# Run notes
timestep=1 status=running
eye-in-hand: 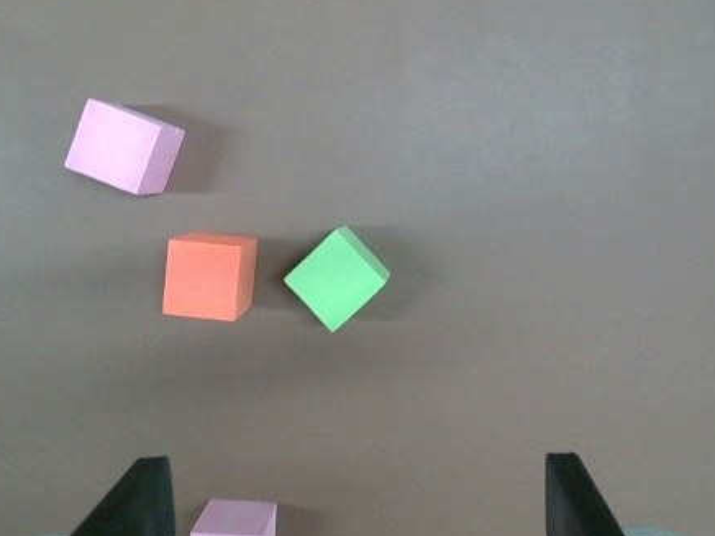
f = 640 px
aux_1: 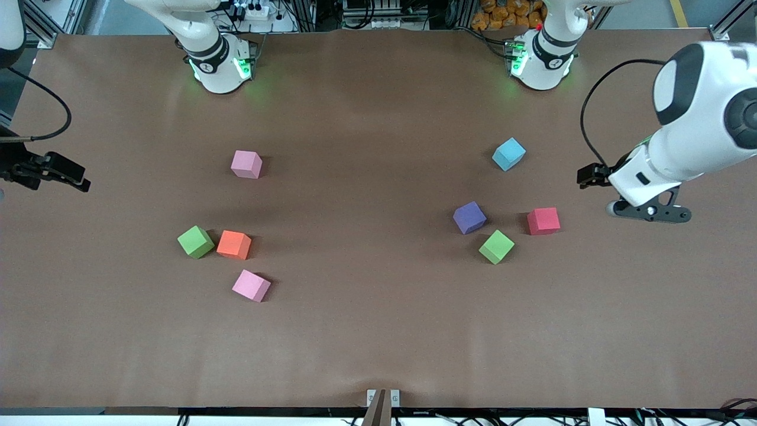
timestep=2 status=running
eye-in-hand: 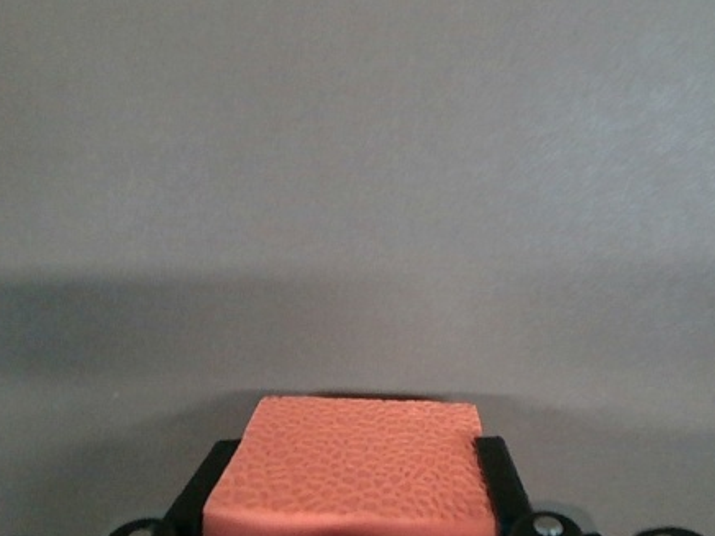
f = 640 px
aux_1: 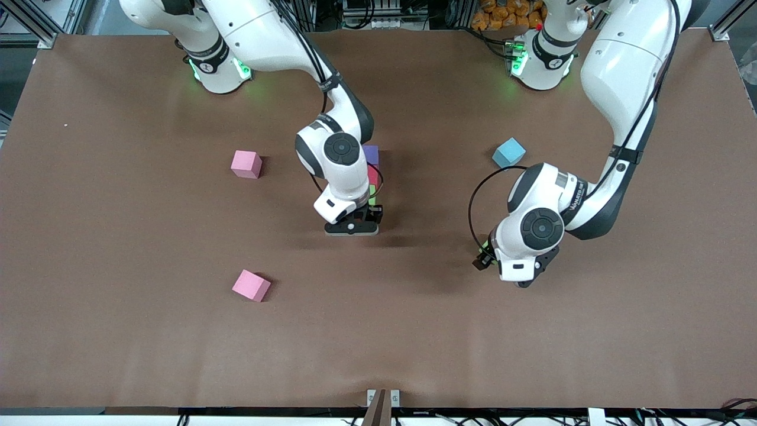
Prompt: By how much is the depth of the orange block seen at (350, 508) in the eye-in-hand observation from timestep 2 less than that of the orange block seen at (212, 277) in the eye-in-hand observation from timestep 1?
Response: 39.3 centimetres.

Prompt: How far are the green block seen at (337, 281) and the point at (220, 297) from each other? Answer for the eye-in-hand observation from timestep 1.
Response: 9.5 centimetres.

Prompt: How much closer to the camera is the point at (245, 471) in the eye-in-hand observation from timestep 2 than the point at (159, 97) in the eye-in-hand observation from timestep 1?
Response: 42.1 centimetres.

